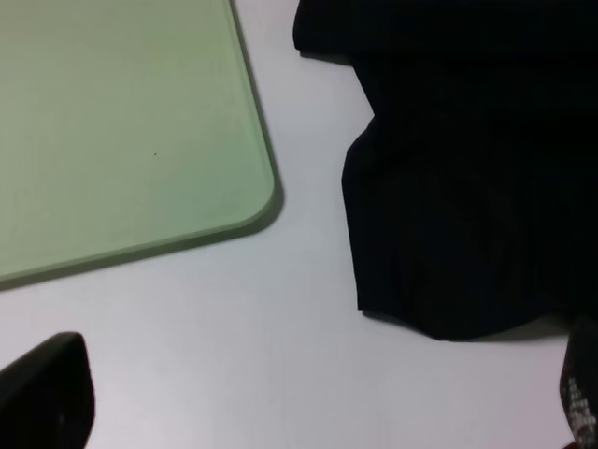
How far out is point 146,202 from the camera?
42.2 cm

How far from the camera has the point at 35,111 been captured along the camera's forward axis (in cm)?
47.6

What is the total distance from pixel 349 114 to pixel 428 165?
79 millimetres

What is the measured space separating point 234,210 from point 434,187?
0.146 meters

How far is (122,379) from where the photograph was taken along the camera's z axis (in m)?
0.359

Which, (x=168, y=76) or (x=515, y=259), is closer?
(x=515, y=259)

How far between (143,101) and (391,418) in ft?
1.030

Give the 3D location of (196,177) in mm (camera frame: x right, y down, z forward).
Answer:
(-77, -33, 431)

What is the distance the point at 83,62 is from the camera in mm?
501

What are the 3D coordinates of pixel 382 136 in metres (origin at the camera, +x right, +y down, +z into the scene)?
(0.064, -0.065, 0.432)

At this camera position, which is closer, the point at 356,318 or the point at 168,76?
the point at 356,318

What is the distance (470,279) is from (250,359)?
15.2cm

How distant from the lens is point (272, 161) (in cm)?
43.9

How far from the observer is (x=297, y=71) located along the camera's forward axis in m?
0.486

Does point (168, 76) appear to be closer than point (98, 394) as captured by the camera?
No

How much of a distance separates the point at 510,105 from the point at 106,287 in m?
0.321

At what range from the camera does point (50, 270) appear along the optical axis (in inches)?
15.74

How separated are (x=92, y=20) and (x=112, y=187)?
7.59 inches

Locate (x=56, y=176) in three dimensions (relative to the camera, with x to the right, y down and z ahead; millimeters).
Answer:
(-186, -35, 440)

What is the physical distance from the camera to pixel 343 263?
0.390 meters

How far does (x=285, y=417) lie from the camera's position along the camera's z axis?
34.0 cm
